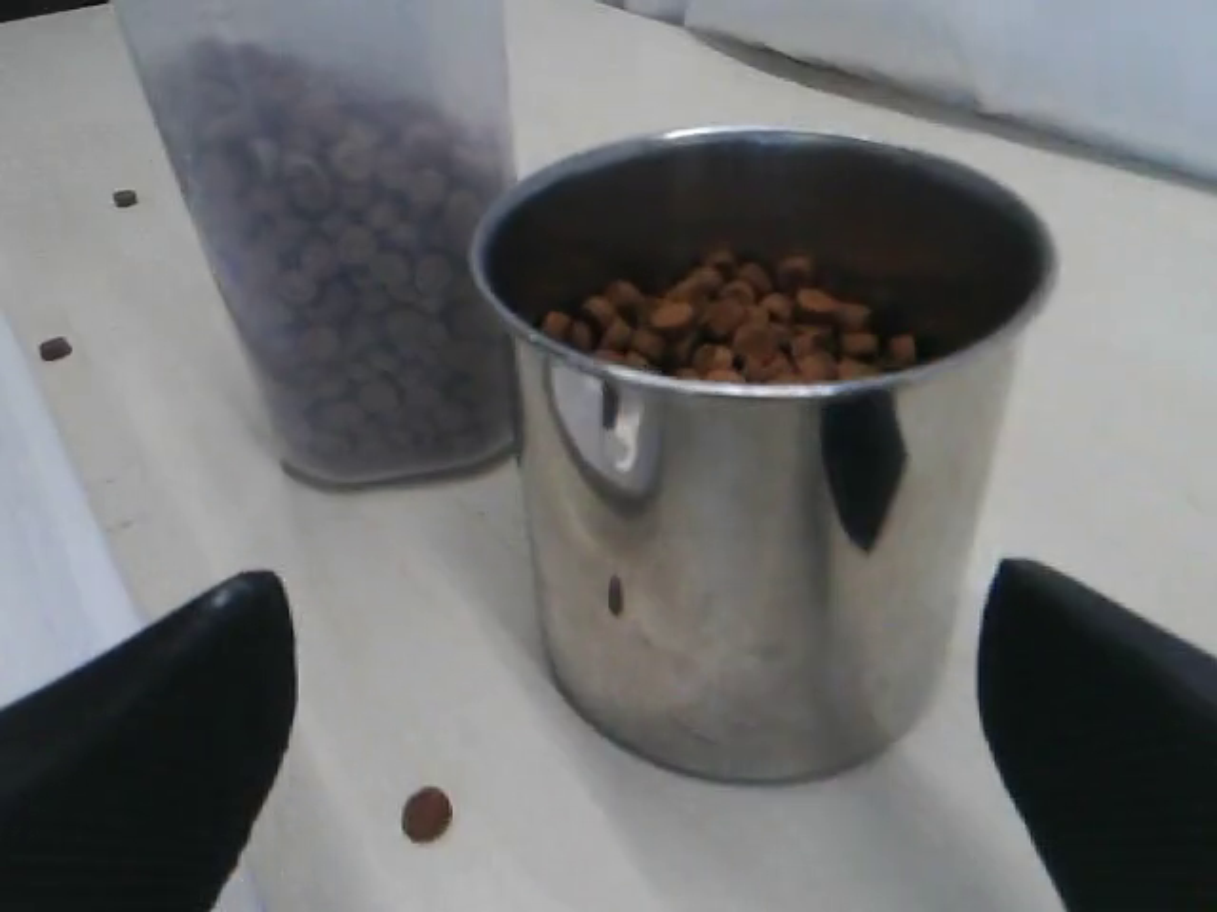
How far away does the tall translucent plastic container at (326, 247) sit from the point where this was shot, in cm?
18.0
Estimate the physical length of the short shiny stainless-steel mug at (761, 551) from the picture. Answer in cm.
11.3
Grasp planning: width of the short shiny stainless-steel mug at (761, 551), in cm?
7.2
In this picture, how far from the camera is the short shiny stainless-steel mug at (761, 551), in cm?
12.4
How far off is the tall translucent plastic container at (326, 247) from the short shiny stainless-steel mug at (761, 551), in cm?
10.6
